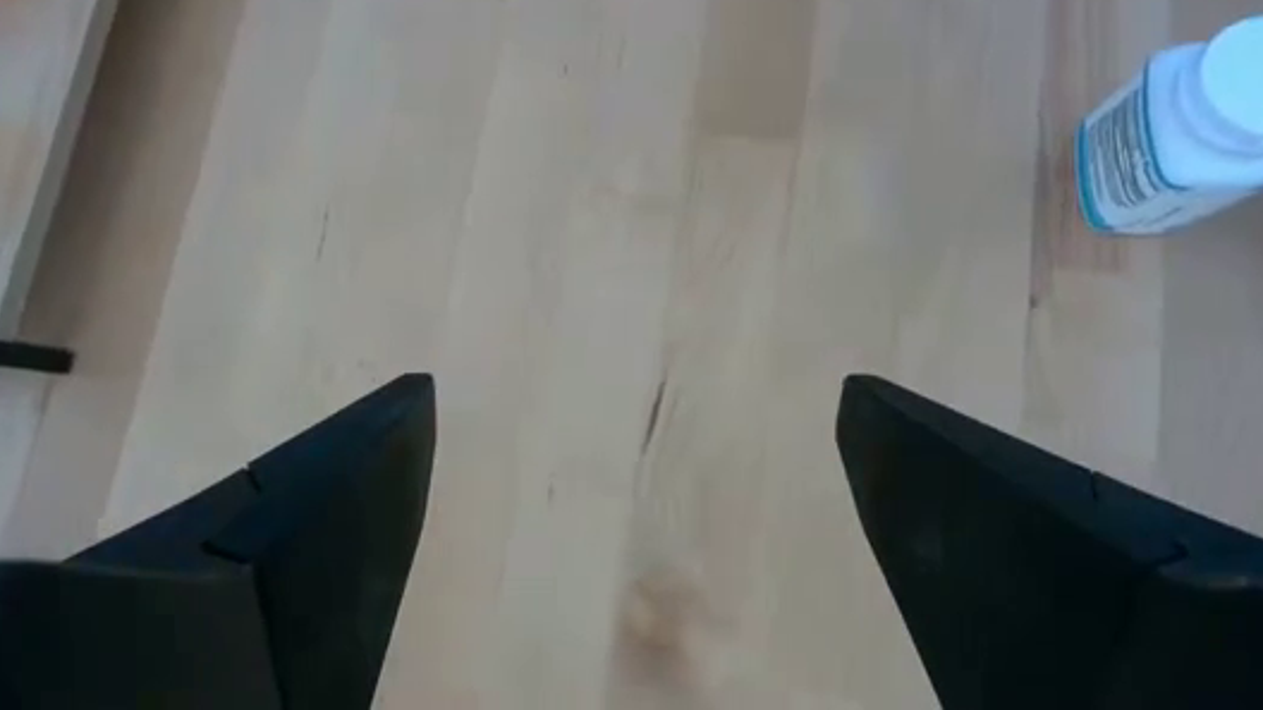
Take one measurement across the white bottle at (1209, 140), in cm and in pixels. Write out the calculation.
Physical size ≈ 5.2 cm
Opposite edges: (1174, 49), (1233, 201)
Size in pixels = √((1233 - 1174)² + (201 - 49)²) = 163 px
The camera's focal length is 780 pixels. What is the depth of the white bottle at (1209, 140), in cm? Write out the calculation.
Distance from the camera = focal length × physical size / size in pixels = 780 × 5.2 / 163 = 24.9 cm
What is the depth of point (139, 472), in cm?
35.2
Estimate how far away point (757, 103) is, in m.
0.337
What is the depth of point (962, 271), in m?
0.307
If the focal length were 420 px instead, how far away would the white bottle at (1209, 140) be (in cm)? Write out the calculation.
Distance from the camera = focal length × physical size / size in pixels = 420 × 5.2 / 163 = 13.4 cm
